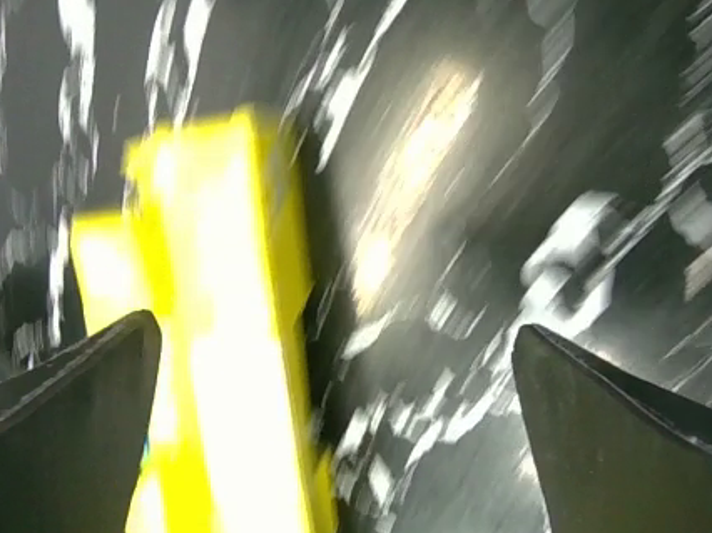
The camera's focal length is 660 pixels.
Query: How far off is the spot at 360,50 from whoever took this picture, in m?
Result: 0.215 metres, roughly.
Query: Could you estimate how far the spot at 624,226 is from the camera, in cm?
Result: 19.1 centimetres.
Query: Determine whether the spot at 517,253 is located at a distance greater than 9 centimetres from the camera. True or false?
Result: True.
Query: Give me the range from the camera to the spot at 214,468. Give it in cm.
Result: Roughly 23.3 centimetres.
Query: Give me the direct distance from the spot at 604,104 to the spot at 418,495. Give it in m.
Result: roughly 0.146 metres
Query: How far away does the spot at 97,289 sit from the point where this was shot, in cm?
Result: Depth: 24.0 centimetres.
